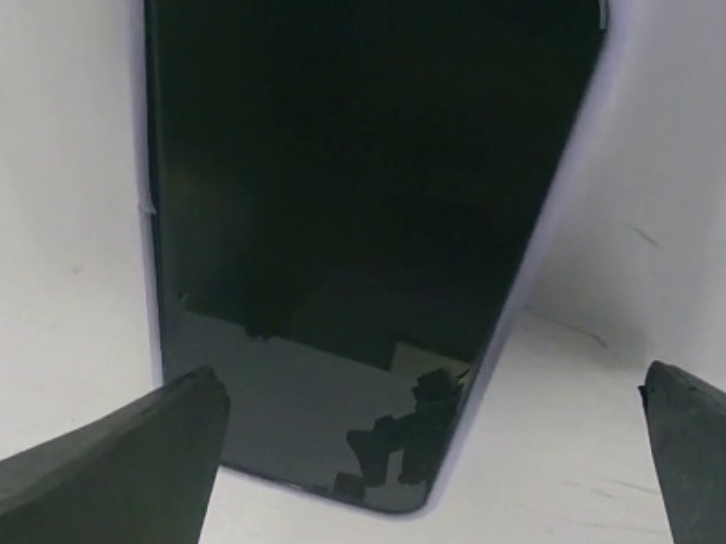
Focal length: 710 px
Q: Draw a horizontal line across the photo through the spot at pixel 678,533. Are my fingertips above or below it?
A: Above.
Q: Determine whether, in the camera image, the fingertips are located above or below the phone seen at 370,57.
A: Below.
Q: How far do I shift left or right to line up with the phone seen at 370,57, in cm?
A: Left 1.0 cm.
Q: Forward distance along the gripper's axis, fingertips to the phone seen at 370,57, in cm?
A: Approximately 2.2 cm.
